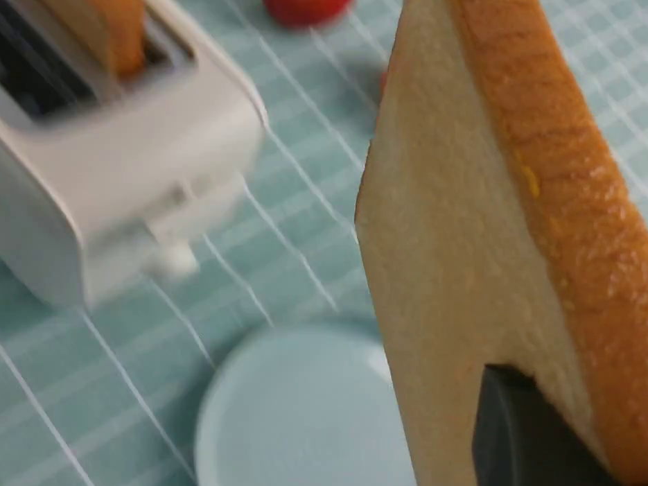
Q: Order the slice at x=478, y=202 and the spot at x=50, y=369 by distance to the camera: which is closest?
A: slice at x=478, y=202
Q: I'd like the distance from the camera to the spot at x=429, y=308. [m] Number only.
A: 0.147
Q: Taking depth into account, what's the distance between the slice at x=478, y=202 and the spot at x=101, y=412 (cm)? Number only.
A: 31.2
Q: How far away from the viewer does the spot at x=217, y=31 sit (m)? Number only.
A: 0.494
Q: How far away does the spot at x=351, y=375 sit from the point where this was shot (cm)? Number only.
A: 43.2
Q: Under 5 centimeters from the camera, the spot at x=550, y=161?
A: no
